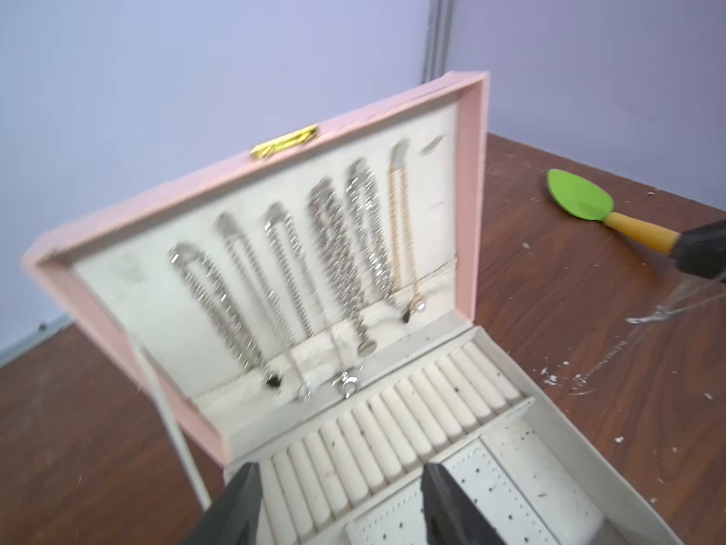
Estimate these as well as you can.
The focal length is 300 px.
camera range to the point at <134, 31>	14.0 in
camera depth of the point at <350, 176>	7.5 in
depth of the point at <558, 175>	20.0 in
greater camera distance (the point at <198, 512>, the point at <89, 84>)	The point at <89, 84>
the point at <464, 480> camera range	9.4 in
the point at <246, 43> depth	17.3 in
